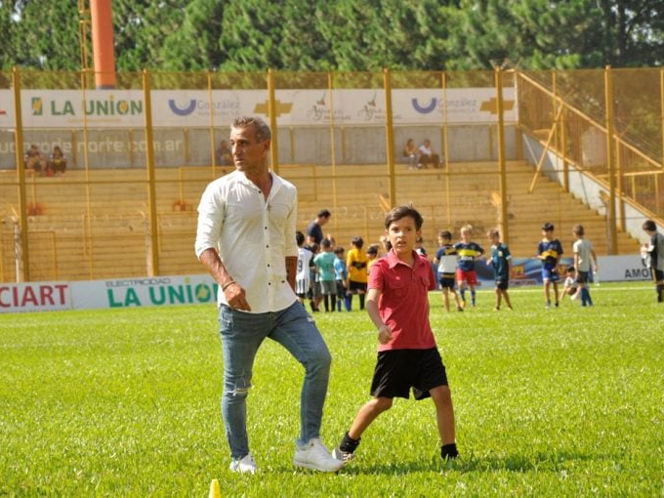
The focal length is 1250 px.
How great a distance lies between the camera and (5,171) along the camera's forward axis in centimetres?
4245

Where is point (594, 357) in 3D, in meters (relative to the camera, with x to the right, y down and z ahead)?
(2.95, 1.23, 14.06)

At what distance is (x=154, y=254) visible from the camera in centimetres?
3796

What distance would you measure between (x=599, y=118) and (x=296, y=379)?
3232cm

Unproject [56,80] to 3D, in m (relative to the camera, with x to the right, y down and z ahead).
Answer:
(-8.83, -5.39, 39.95)

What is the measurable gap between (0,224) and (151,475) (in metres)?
31.9

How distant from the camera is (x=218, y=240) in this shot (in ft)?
24.7

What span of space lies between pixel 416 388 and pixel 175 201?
36230 mm

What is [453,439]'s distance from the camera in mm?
7696

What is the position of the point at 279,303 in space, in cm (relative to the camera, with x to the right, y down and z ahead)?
(-32, 33, 759)

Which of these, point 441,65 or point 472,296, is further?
point 441,65

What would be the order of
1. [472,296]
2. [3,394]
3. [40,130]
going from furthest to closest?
[40,130] → [472,296] → [3,394]

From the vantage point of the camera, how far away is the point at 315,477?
7.30 metres

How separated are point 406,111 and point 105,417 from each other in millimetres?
33463

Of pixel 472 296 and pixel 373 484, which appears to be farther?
pixel 472 296

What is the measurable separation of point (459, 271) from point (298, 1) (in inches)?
1769

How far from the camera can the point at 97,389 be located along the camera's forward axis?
13.2 metres

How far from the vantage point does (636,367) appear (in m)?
12.8

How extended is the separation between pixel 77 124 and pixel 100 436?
33321 mm

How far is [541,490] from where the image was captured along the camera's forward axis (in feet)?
21.8

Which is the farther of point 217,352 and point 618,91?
point 618,91

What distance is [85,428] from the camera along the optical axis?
10.1m

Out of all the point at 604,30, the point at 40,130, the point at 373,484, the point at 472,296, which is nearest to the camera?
the point at 373,484
